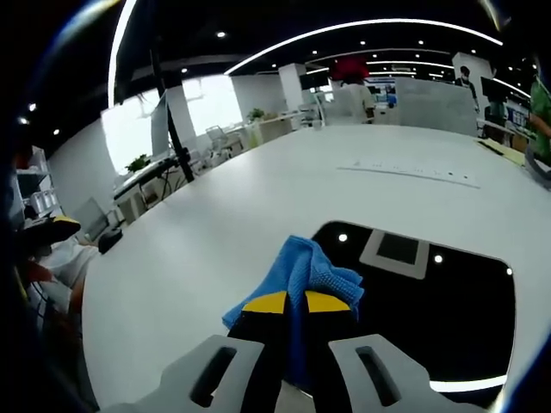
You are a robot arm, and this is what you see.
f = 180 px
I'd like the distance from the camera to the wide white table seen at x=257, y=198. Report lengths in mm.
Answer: 310
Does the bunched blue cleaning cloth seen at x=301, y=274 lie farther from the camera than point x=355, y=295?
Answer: yes
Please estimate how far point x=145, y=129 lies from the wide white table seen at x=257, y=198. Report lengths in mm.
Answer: 4588
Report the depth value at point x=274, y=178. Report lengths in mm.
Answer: 373
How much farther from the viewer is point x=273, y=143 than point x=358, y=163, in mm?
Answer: 405
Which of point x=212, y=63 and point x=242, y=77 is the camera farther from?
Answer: point x=242, y=77
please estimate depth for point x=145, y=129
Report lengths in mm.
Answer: 2966
